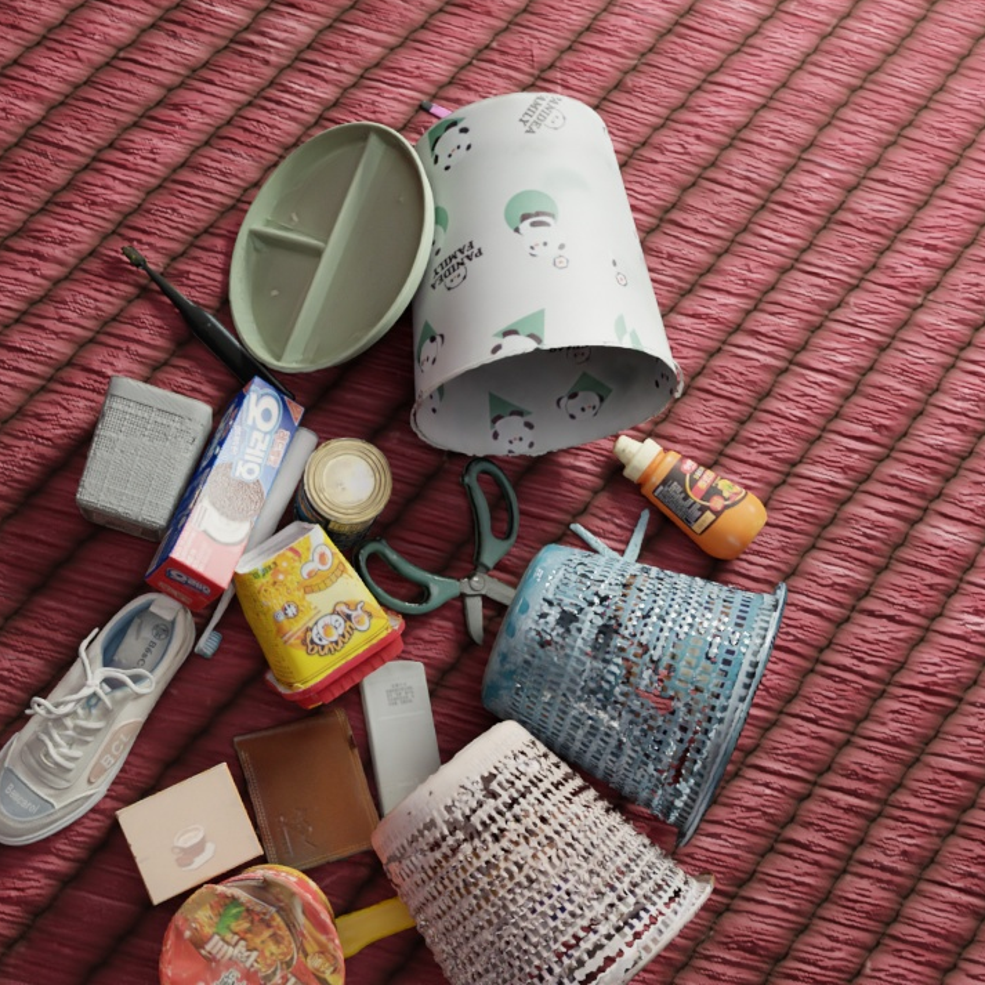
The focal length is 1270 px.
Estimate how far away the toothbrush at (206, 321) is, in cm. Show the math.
Opposite edges: (132, 246), (276, 389)
Real size parallel to the image plane ≈ 18.5 cm
Size in pixels = √((276 − 132)² + (389 − 246)²) = 203 px
Distance from the camera = focal length × real size / size in pixels = 1270 × 18.5 / 203 = 115.7 cm
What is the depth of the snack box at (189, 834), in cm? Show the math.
Opposite edges: (133, 859), (245, 807)
Real size parallel to the image plane ≈ 9.8 cm
Size in pixels = √((245 − 133)² + (859 − 807)²) = 123 px
Distance from the camera = focal length × real size / size in pixels = 1270 × 9.8 / 123 = 101.2 cm
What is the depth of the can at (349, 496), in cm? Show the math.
Opposite edges: (371, 444), (320, 526)
Real size parallel to the image plane ≈ 8.3 cm
Size in pixels = √((371 − 320)² + (526 − 444)²) = 97 px
Distance from the camera = focal length × real size / size in pixels = 1270 × 8.3 / 97 = 108.7 cm
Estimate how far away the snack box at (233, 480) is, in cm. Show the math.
Opposite edges: (275, 387), (177, 601)
Real size parallel to the image plane ≈ 19.8 cm
Size in pixels = √((275 − 177)² + (601 − 387)²) = 235 px
Distance from the camera = focal length × real size / size in pixels = 1270 × 19.8 / 235 = 107.0 cm
